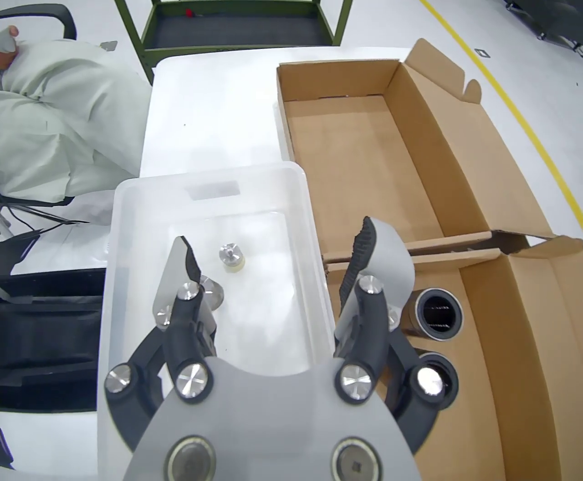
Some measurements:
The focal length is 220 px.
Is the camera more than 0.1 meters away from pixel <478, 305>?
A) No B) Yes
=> B
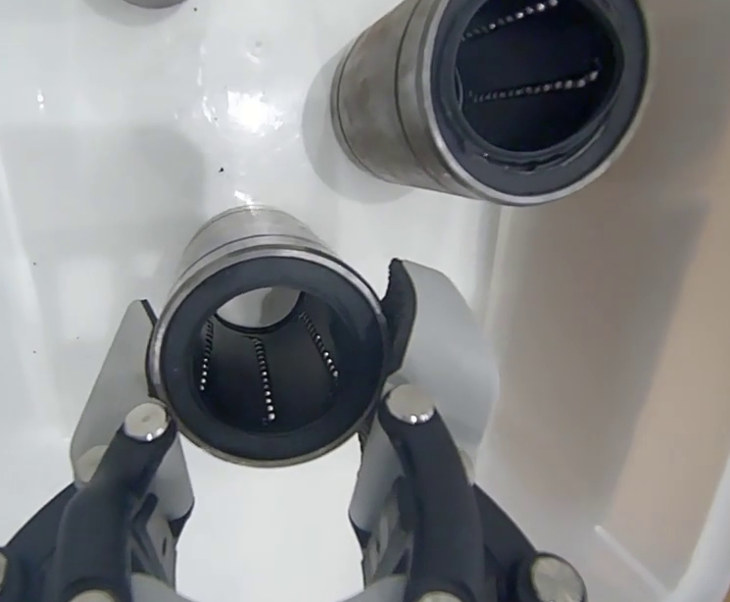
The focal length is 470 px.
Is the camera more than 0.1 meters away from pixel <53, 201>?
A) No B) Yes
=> B
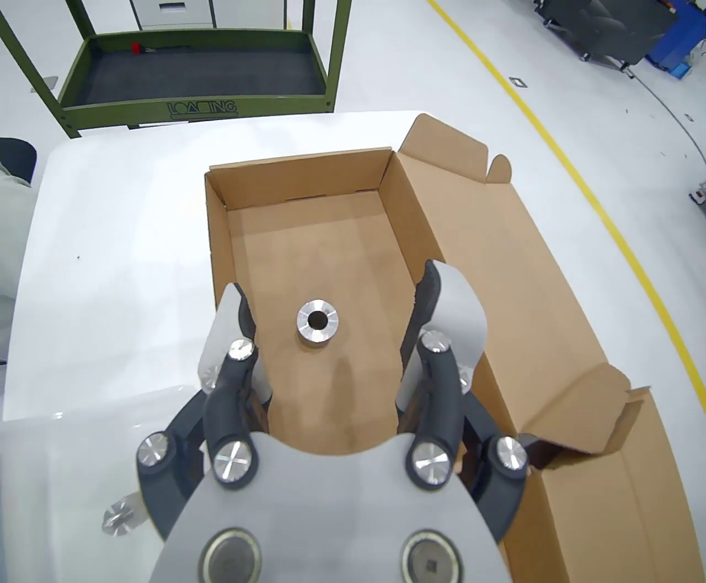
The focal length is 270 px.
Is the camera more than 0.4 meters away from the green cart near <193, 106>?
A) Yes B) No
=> A
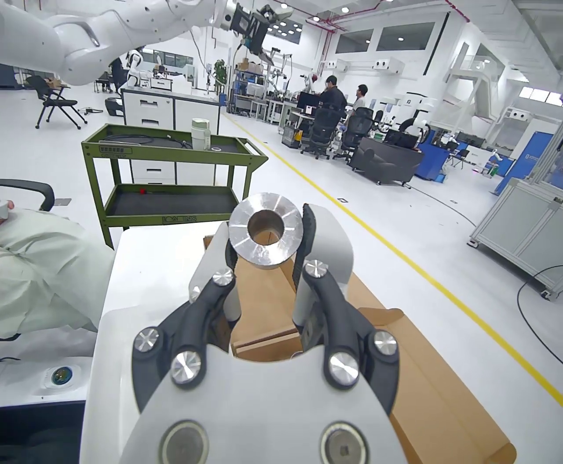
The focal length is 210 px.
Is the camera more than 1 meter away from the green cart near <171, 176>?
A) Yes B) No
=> A
